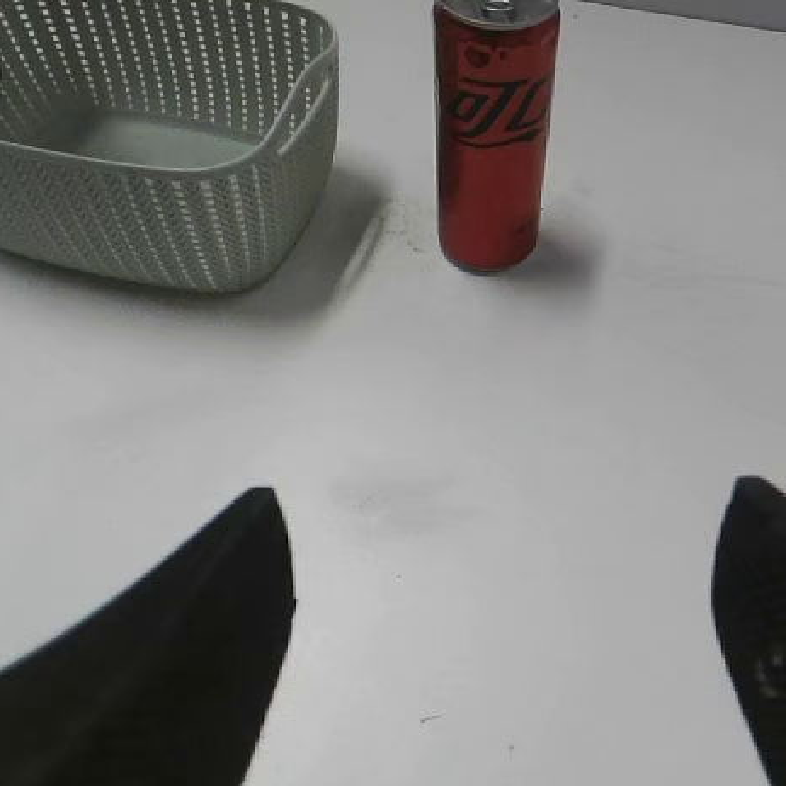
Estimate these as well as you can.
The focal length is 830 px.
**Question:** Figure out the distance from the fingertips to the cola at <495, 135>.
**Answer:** Something like 290 millimetres.

